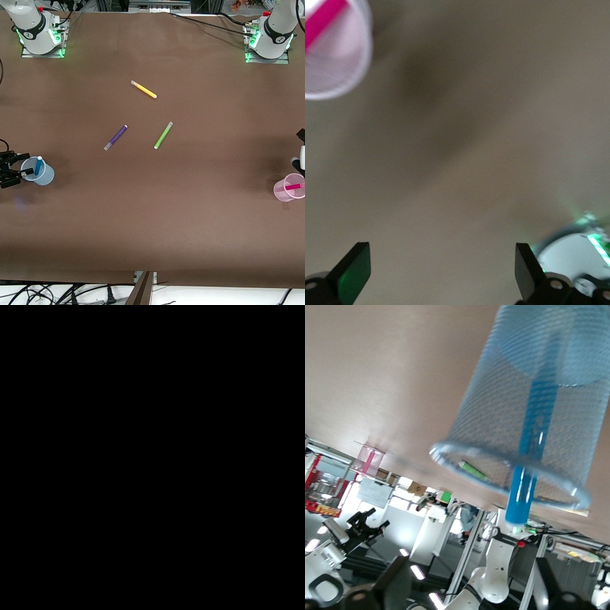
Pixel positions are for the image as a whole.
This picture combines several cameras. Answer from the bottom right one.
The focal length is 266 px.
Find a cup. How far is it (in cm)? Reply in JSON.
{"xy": [477, 421], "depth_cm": 11.3}
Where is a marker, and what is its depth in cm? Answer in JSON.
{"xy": [534, 428], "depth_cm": 10.8}
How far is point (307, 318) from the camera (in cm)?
24.9
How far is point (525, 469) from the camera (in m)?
0.107
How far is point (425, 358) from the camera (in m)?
0.241
